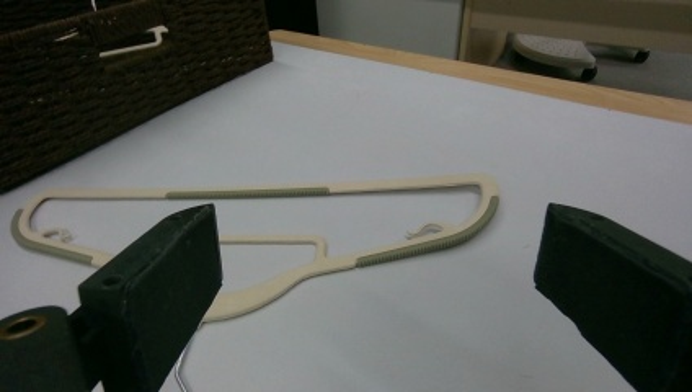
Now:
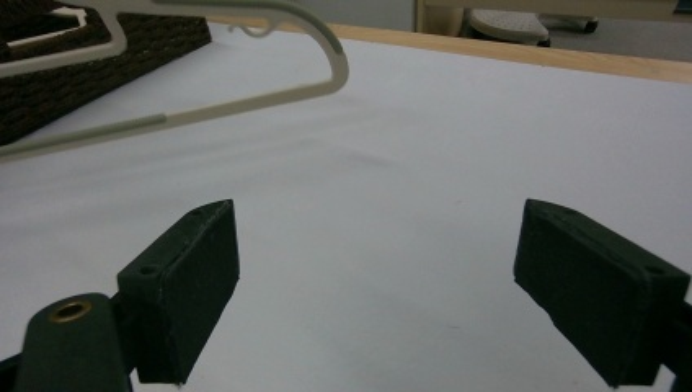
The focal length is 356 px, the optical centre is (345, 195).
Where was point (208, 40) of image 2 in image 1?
[270, 59]
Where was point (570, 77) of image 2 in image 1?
[638, 124]
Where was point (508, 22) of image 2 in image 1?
[553, 47]
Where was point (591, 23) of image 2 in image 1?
[642, 53]
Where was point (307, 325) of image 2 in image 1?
[380, 359]
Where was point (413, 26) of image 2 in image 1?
[457, 49]
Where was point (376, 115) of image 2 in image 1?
[438, 148]
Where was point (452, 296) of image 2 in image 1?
[524, 345]
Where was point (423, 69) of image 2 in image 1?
[484, 104]
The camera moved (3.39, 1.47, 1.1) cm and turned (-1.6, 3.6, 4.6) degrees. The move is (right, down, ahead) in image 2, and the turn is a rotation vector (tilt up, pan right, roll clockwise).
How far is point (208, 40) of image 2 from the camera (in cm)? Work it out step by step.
Same point in image 1: (270, 59)
Lens distortion: small
Corrected for the turn = (270, 59) rotated by (1.6, -3.6, -4.6) degrees = (234, 53)
Disparity in x = 234 - 208 = 26 px
Pixels from centre = 234 - 345 = -111 px
Depth = (focal length × move right - pixels from centre × move ahead) / disparity = (356 × 3.39 - (-111) × 1.1) / 26 = (1206.84 - (-122.1)) / 26 = 1328.94 / 26 = 51.1 cm
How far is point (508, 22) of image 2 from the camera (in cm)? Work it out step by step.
Same point in image 1: (553, 47)
Lens distortion: small
Corrected for the turn = (553, 47) rotated by (1.6, -3.6, -4.6) degrees = (514, 25)
Disparity in x = 514 - 508 = 6 px, too small to triangulate
Depth ≈ 164.4 cm
